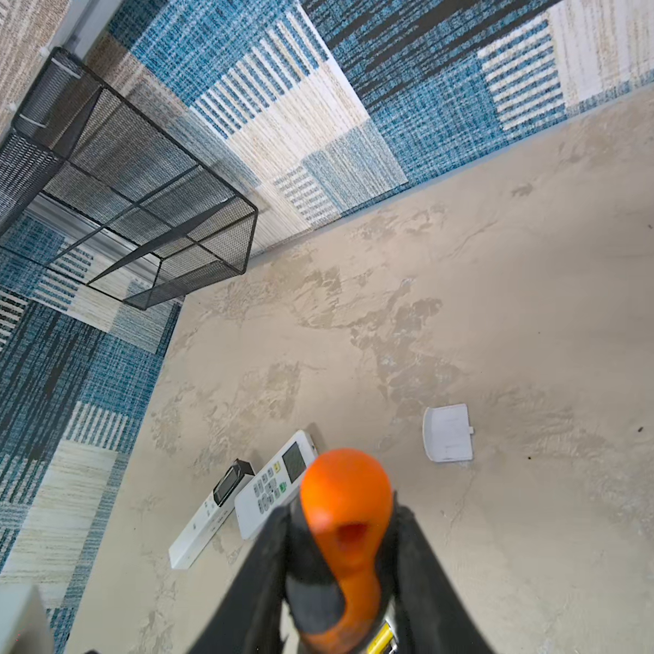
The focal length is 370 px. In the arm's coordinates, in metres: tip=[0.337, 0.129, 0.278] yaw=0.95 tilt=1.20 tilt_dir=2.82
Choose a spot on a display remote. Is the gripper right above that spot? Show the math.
Display remote: pixel (273, 489)
Going straight down, the gripper lands at: (554, 578)
Offset right in the image ~ -0.275 m
Offset up in the image ~ 0.094 m
Image right, in the arm's axes = (cos(yaw), sin(yaw)) = (cos(0.95), sin(0.95)) = (0.582, 0.813)
Image up, in the arm's axes = (-sin(yaw), cos(yaw)) = (-0.813, 0.582)
Move = offset right * image right + offset up * image up = -0.275 * (0.582, 0.813) + 0.094 * (-0.813, 0.582) = (-0.236, -0.169) m
Target = tip + move = (0.337, 0.129) + (-0.236, -0.169) = (0.101, -0.040) m
Length of the move = sqrt((-0.236)**2 + (-0.169)**2) = 0.290 m
Lined up (within 0.02 m)? 0.290 >= 0.02, so no
